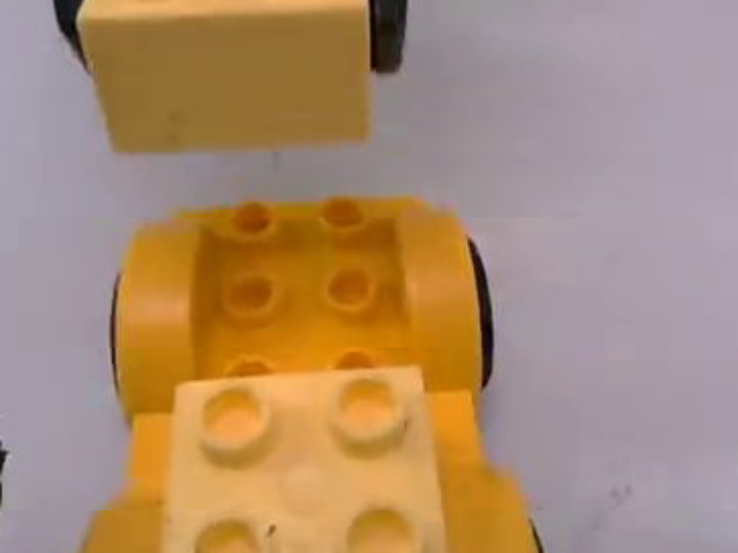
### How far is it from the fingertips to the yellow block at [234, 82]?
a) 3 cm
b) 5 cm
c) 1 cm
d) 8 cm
b) 5 cm

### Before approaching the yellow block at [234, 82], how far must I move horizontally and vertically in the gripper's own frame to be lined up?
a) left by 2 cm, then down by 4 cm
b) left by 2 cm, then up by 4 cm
b) left by 2 cm, then up by 4 cm

